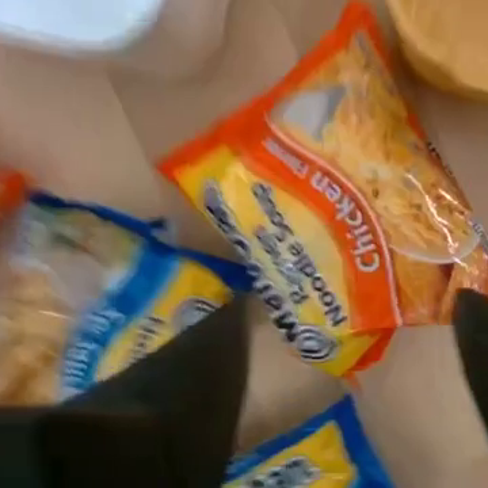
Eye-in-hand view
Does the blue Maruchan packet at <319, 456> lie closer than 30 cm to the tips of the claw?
yes
